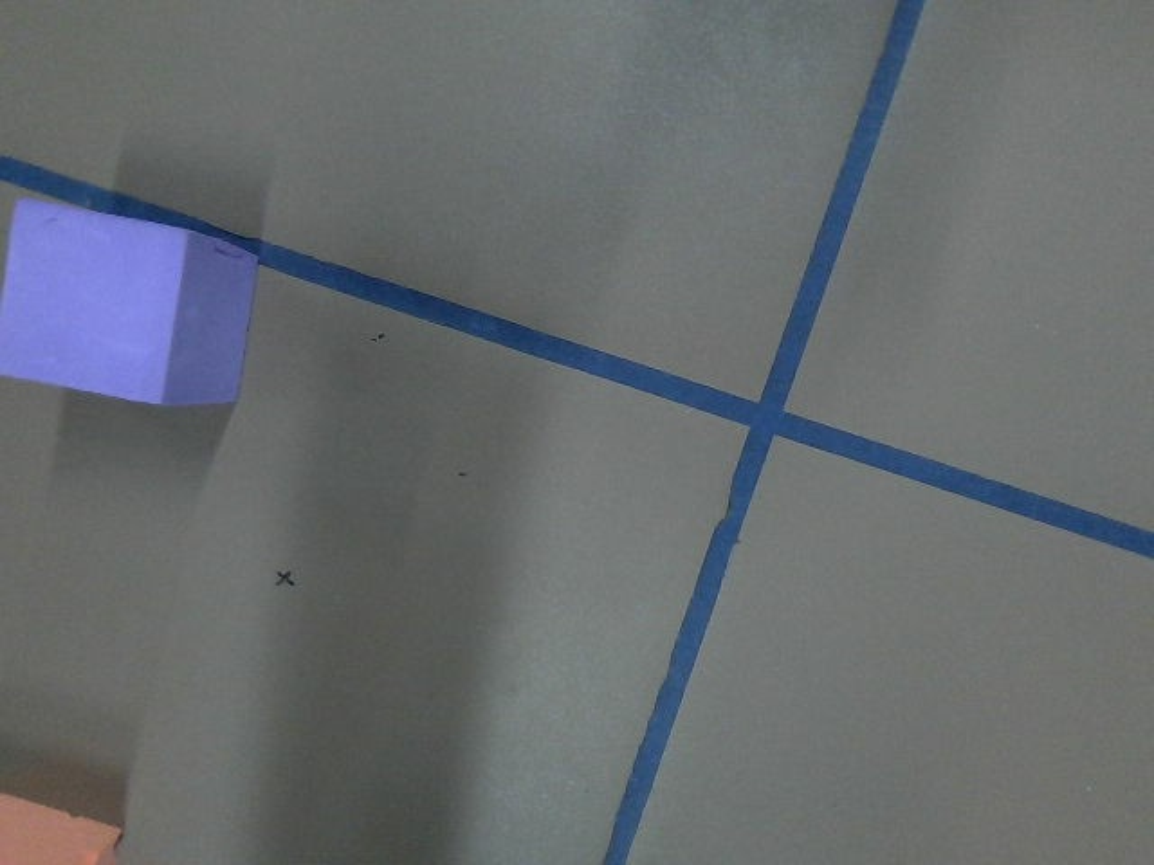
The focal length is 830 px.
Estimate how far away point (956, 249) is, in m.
0.332
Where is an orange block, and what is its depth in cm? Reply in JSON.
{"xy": [38, 837], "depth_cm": 33.1}
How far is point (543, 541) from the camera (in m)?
0.340
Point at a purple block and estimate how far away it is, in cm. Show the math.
Pixel: (121, 307)
Opposite edges: (108, 393), (142, 220)
Size in the image = sqrt((142 - 108)^2 + (393 - 220)^2) = 176 px
Real size ≈ 5.9 cm
Depth = focal length * real size / size in the image = 830 * 5.9 / 176 = 27.8 cm
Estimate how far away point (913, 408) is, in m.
0.336
